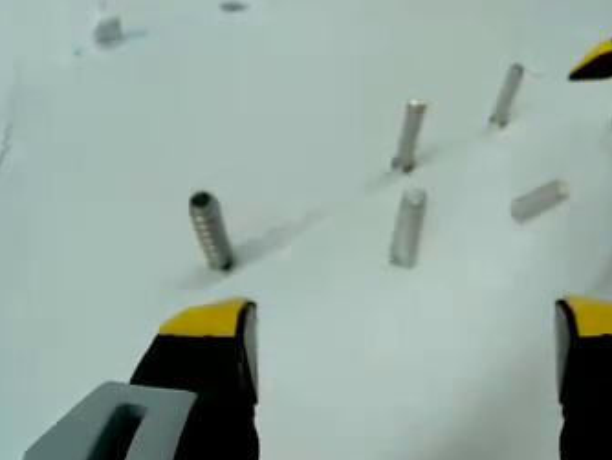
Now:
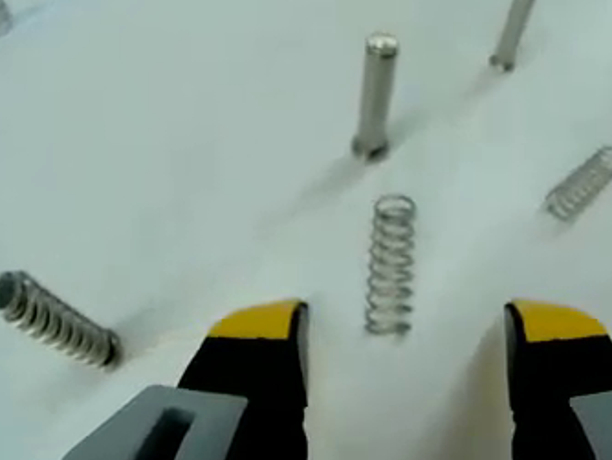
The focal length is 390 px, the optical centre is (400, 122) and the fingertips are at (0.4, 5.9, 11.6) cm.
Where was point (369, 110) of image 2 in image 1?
[405, 142]
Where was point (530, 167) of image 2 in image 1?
[507, 190]
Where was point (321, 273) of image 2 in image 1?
[356, 244]
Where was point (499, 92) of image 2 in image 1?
[495, 140]
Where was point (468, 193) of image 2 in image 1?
[461, 199]
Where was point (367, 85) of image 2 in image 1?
[405, 126]
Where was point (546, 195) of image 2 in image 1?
[511, 203]
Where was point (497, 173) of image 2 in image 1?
[482, 190]
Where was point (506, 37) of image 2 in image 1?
[501, 103]
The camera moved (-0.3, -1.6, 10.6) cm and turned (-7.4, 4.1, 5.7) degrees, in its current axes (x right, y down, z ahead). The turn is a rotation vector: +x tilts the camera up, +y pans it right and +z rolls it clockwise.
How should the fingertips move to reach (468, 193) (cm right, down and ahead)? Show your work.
Match in image 1: (461, 199)
Lens distortion: small
Corrected for the turn = (461, 199) rotated by (7.4, -4.1, -5.7) degrees = (437, 142)
Shift in y = 142 - 193 = -51 px
Pixels from centre = 142 - 122 = 20 px
Depth = (focal length * move down - pixels from centre * move ahead) / shift = (390 * (-1.6) - 20 * 10.6) / (-51) = (-624 - 212) / (-51) = -836 / (-51) = 16.4 cm
Right of the camera = (x - centre x) * depth / focal length = (468 - 400) * 16.4 / 390 = 2.9 cm
Down from the camera = (y - centre y) * depth / focal length = (193 - 122) * 16.4 / 390 = 3.0 cm
Offset = (right, down, depth) - fingertips = (2.9, 3.0, 16.4) - (0.4, 5.9, 11.6) = (2.5, -2.9, 4.8) cm
Is that point where the fingertips would close? no
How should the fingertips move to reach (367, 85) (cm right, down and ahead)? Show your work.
Match in image 1: (405, 126)
Lens distortion: small
Corrected for the turn = (405, 126) rotated by (7.4, -4.1, -5.7) degrees = (375, 76)
Shift in y = 76 - 85 = -9 px, too small to triangulate
Estimated depth ≈ 14.4 cm
Right of the camera = (x - centre x) * depth / focal length = (367 - 400) * 14.4 / 390 = -1.2 cm
Down from the camera = (y - centre y) * depth / focal length = (85 - 122) * 14.4 / 390 = -1.4 cm
Offset = (right, down, depth) - fingertips = (-1.2, -1.4, 14.4) - (0.4, 5.9, 11.6) = (-1.6, -7.3, 2.8) cm
Is that point where the fingertips would close? no
